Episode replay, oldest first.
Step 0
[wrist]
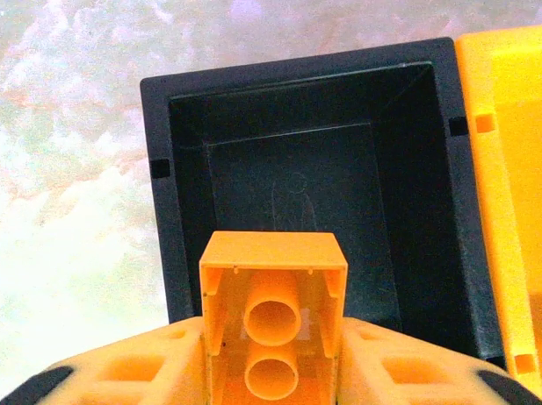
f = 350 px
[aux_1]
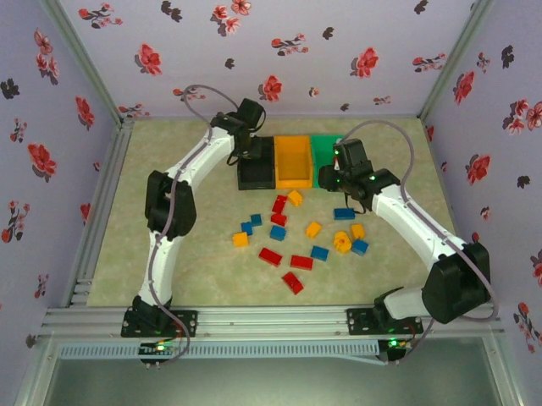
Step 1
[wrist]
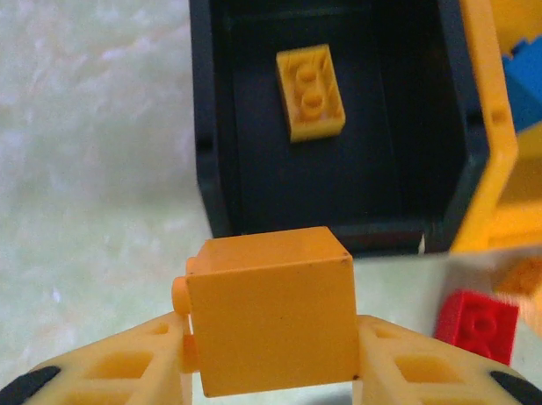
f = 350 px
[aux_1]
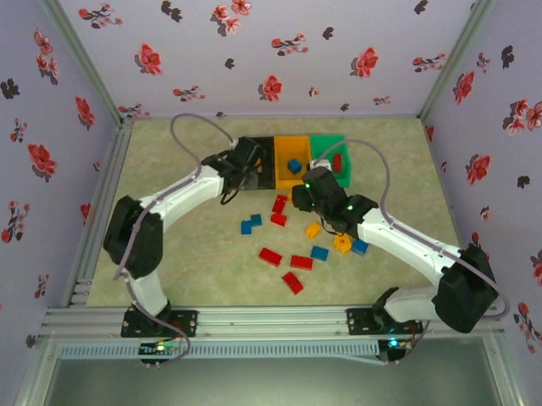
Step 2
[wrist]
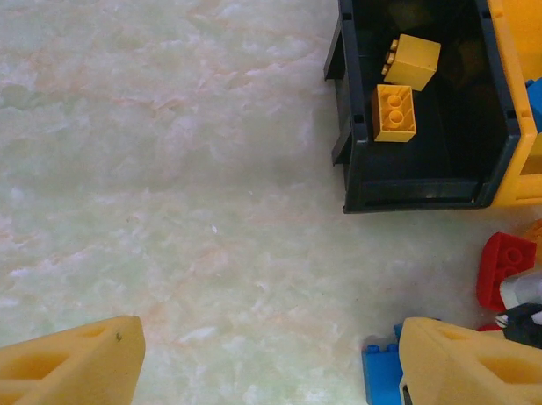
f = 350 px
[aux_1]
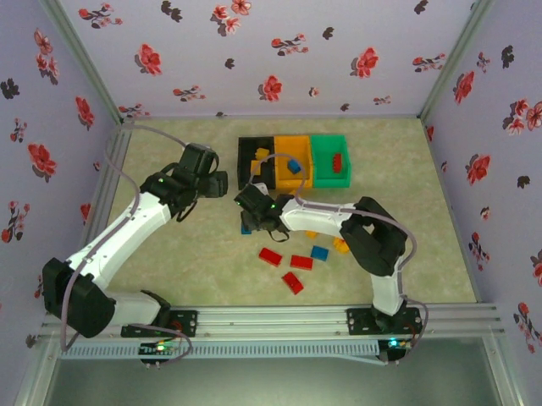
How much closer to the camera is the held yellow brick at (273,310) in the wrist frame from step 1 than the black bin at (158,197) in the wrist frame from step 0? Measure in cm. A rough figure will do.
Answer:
5
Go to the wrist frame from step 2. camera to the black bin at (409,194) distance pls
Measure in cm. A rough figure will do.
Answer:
27
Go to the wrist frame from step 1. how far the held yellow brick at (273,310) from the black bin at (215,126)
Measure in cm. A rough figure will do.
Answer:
9
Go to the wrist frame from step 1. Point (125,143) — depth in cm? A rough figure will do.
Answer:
22
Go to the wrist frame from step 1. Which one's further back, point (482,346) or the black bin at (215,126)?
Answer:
point (482,346)
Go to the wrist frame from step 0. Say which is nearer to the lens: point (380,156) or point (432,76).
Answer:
point (432,76)
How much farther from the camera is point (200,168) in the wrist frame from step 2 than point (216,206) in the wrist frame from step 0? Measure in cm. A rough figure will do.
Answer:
11
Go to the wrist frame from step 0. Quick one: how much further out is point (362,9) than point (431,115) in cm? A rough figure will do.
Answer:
7
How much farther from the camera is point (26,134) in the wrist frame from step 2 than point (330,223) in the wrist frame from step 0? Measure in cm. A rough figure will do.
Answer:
12
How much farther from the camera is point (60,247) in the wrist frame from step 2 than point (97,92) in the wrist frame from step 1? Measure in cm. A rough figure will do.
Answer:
6
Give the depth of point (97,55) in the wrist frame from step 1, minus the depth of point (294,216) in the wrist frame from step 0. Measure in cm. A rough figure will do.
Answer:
3
